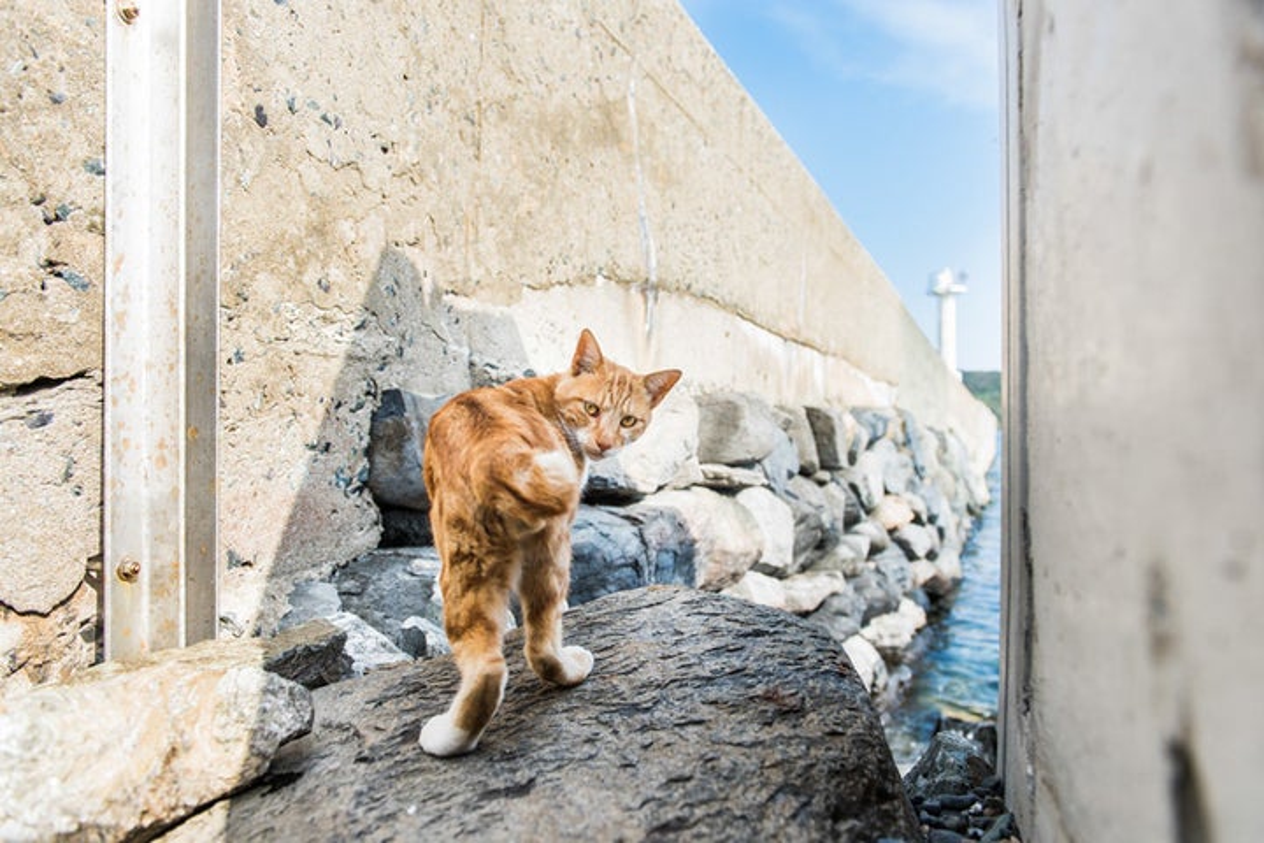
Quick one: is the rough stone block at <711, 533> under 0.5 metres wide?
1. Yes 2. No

1. Yes

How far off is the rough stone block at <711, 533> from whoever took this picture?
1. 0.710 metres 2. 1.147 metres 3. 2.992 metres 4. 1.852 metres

3. 2.992 metres

